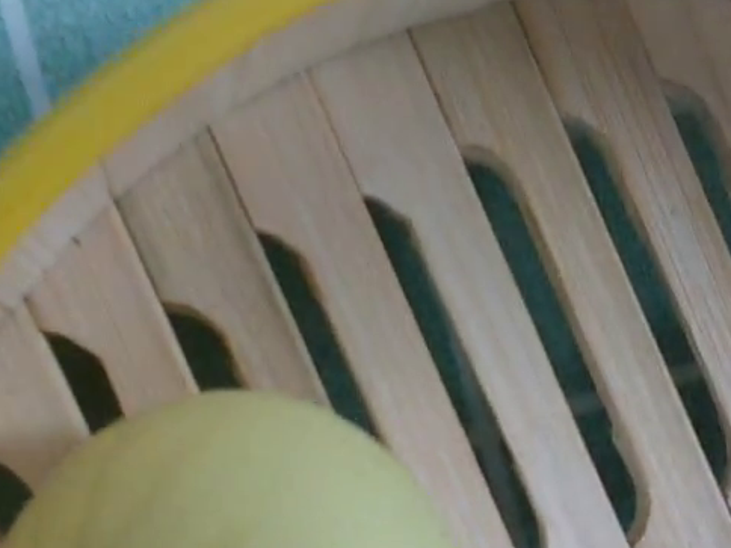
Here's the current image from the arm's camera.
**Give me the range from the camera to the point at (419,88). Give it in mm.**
around 174 millimetres

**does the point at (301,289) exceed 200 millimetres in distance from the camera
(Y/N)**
N

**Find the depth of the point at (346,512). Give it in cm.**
around 13.4 centimetres

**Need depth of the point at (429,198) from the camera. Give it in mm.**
around 174 millimetres

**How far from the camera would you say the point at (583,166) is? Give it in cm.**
around 18.2 centimetres

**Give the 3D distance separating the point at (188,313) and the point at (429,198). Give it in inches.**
around 1.3 inches

